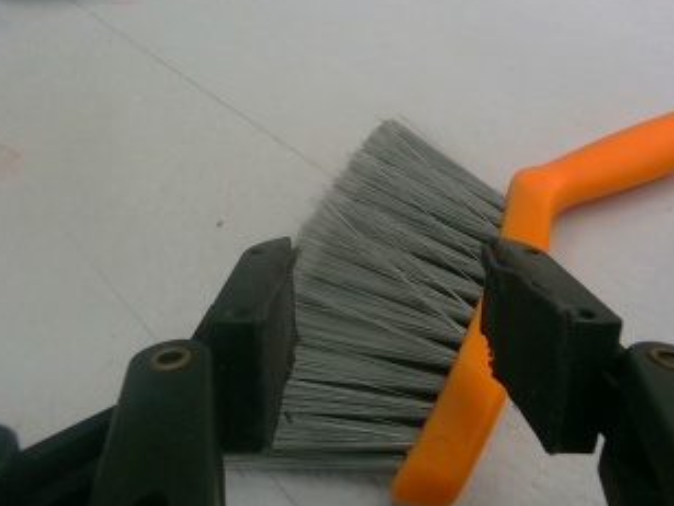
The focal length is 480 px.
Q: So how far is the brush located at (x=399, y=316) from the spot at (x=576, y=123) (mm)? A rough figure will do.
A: ~128 mm
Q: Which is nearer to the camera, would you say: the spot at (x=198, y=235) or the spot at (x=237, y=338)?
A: the spot at (x=237, y=338)
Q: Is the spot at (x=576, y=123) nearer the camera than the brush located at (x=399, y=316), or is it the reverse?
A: the brush located at (x=399, y=316)
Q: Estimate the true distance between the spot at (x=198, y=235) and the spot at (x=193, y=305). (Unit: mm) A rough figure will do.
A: ~31 mm
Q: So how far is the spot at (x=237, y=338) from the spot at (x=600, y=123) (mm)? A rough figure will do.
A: ~203 mm
